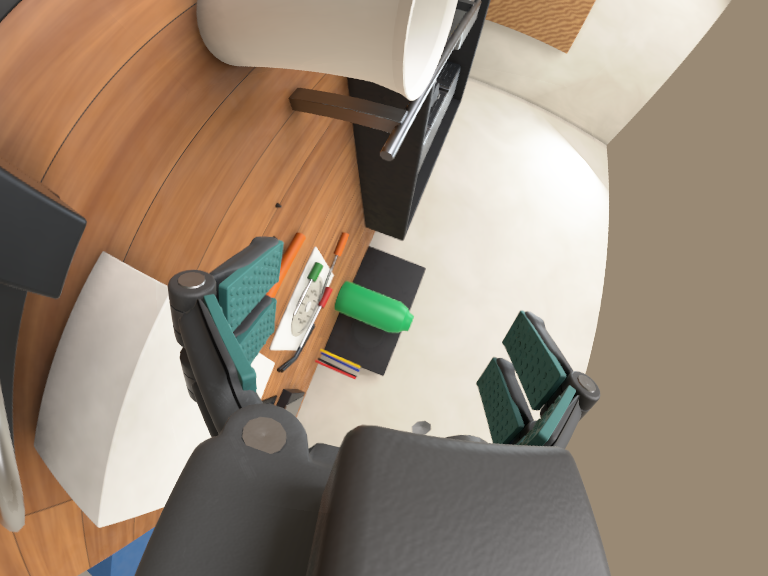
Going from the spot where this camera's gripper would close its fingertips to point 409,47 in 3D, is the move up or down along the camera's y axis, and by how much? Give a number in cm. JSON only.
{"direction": "up", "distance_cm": 29.6}

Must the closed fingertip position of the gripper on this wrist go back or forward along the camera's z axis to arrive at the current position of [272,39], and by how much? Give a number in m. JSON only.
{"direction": "forward", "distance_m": 0.037}

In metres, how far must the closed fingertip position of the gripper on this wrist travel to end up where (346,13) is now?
0.21

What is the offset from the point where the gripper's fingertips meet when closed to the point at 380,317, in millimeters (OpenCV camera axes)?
(-20, 116, 1154)

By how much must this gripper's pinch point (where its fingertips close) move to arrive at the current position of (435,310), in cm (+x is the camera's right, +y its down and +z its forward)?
(28.6, 11.0, 147.4)

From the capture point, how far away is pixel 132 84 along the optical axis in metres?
0.14

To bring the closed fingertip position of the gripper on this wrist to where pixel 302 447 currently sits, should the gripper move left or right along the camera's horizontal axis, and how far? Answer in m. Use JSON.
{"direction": "left", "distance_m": 0.018}

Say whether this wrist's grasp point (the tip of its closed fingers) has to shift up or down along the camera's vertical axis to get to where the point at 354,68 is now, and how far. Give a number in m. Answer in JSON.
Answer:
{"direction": "up", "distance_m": 0.203}

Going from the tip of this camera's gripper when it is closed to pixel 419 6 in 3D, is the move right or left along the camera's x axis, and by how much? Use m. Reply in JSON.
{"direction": "right", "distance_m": 0.037}

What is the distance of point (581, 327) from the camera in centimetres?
158.9

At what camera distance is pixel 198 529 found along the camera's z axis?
0.02 meters

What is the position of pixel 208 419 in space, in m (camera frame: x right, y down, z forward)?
(-0.056, 0.042, 0.074)

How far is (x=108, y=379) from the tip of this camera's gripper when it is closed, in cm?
21.9

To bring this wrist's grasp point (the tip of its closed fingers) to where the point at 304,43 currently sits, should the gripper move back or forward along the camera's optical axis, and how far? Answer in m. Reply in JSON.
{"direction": "forward", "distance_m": 0.038}

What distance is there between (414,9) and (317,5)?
16.5 centimetres

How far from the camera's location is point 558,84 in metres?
1.68

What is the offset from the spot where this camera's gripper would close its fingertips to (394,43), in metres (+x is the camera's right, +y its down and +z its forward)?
(0.003, -0.186, 0.016)

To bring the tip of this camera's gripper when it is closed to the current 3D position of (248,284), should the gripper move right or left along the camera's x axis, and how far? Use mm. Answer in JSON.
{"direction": "left", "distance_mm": 52}

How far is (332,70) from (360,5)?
0.278 feet

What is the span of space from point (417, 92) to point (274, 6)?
0.17m
